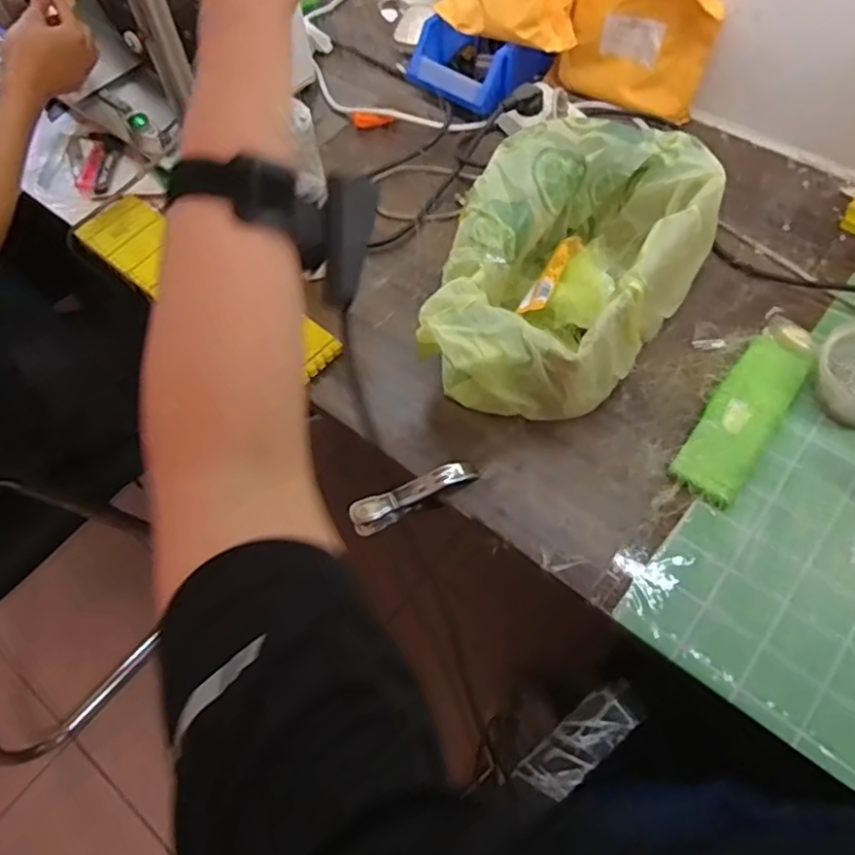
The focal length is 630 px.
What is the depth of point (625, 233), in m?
0.524
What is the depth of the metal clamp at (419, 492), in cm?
56.6
